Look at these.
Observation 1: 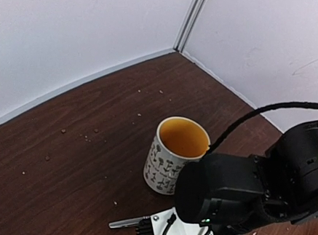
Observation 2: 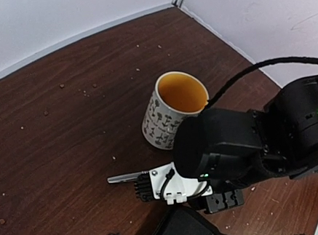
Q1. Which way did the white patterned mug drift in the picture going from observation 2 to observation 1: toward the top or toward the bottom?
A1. toward the bottom

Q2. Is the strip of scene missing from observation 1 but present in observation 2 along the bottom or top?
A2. bottom

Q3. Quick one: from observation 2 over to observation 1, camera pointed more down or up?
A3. up

